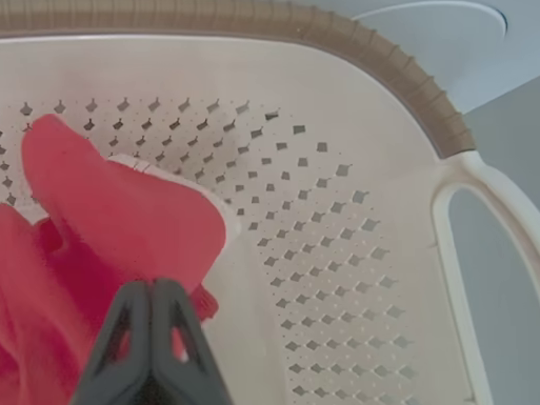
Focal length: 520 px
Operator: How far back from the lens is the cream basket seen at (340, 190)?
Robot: 0.215 m
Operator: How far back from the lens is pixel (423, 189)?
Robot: 0.190 m
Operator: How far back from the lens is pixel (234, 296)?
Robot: 0.273 m
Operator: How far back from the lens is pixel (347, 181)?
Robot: 0.211 m
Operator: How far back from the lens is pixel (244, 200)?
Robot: 0.252 m
